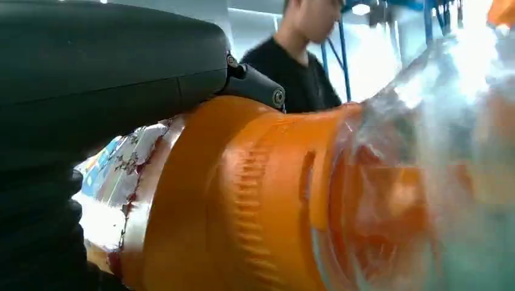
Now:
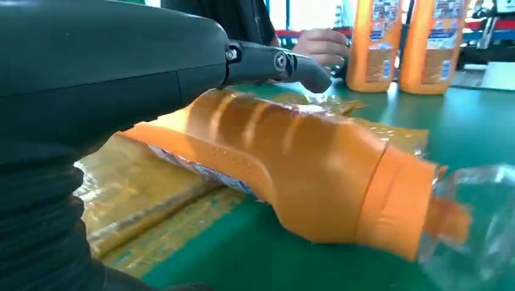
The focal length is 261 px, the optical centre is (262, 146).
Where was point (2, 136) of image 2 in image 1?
on the gripper
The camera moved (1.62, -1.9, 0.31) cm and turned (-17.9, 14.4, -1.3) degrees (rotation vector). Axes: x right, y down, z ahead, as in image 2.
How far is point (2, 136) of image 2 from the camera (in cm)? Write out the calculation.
Match in image 1: it moves with the camera, so can't triangulate
Estimated depth ≈ 7.0 cm
